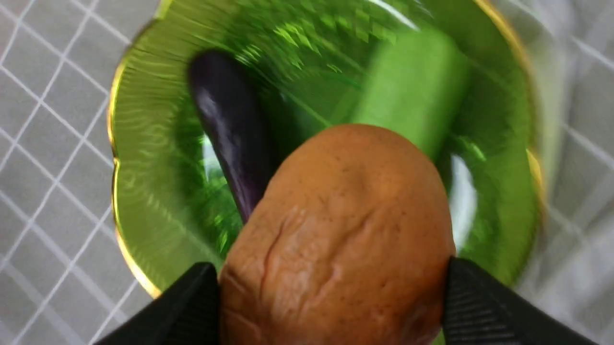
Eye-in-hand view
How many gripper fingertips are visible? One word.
Two
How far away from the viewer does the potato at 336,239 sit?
About 9.7cm.
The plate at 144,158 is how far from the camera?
Maybe 28.8cm.
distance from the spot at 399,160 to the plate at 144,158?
Just about 22.3cm.
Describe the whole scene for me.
A gripper with two dark fingertips is holding a rounded orange-brown object close to the camera. Behind it is a shiny green dish with a gold rim, holding a dark purple elongated item and a green block-like item. The dish sits on a grey surface with a pattern of light crossing lines.
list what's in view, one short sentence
A rounded orange-brown object, a green dish with a gold rim, a dark purple elongated item, a green block-like item and two dark gripper fingertips.
